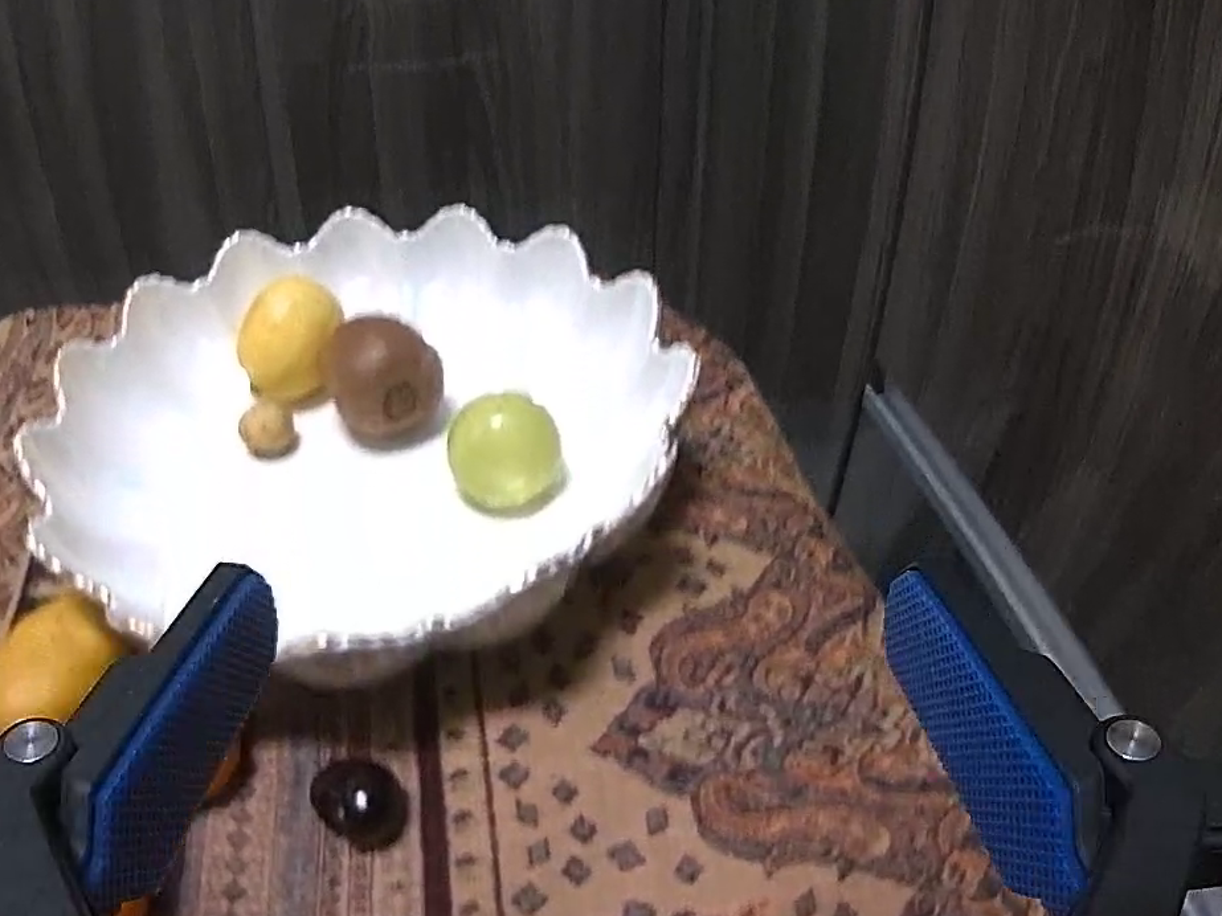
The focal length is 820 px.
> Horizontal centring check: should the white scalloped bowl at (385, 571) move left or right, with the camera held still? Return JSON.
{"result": "right"}
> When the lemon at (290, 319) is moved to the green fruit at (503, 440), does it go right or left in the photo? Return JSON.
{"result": "right"}
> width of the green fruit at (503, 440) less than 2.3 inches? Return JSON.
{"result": true}
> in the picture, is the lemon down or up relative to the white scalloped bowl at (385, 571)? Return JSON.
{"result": "up"}
